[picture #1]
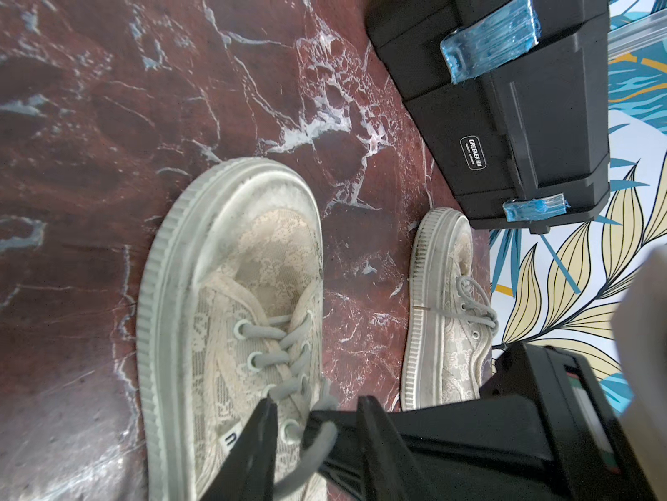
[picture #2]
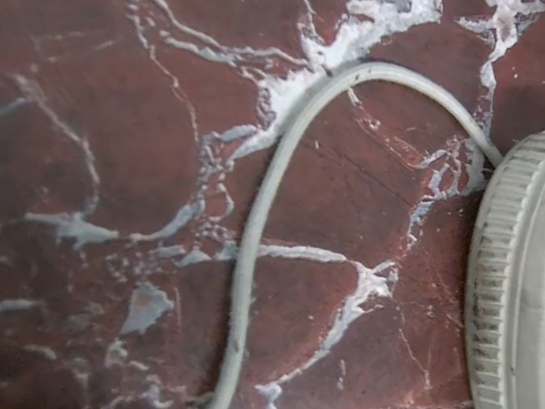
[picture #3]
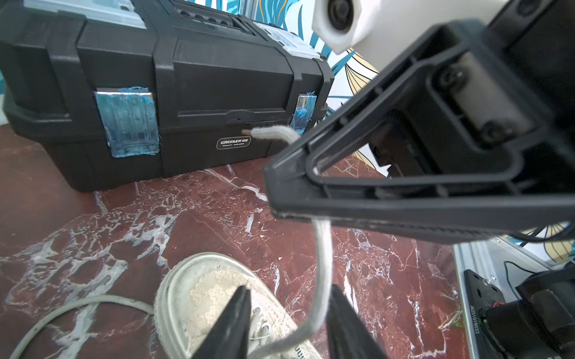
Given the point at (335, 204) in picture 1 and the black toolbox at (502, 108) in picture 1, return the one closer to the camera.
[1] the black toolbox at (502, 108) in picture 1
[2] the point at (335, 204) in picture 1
[2] the point at (335, 204) in picture 1
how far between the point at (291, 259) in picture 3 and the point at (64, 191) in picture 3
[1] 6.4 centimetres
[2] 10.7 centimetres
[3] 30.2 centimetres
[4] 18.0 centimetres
[3] 30.2 centimetres
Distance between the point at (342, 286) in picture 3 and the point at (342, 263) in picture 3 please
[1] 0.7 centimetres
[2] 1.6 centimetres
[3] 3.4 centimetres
[3] 3.4 centimetres
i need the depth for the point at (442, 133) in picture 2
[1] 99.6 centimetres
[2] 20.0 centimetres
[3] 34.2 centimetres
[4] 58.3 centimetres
[2] 20.0 centimetres
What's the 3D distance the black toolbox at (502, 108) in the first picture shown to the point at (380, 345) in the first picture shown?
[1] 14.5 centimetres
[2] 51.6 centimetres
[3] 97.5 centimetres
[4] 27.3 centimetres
[4] 27.3 centimetres
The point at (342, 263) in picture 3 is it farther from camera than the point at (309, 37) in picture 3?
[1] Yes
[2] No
[2] No
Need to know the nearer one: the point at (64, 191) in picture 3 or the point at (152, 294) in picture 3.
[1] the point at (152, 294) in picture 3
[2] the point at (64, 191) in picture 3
[1] the point at (152, 294) in picture 3
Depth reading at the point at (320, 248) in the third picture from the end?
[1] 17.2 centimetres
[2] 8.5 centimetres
[1] 17.2 centimetres
